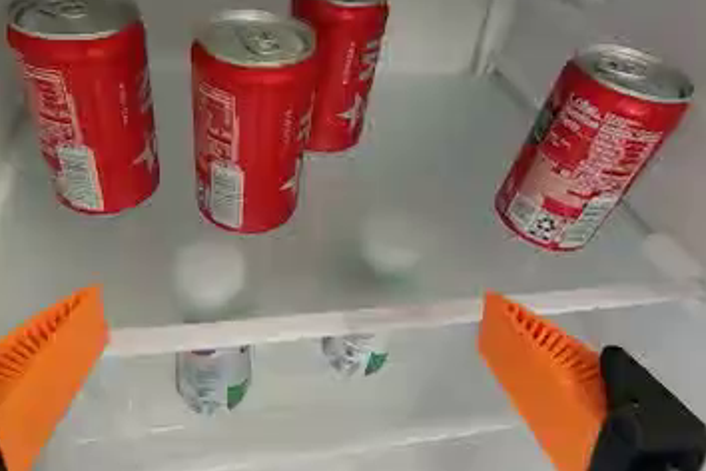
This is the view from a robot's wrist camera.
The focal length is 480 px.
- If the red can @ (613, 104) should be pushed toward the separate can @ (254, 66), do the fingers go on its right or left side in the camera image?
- Right.
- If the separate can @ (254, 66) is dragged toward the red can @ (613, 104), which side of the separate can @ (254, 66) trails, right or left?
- Left.
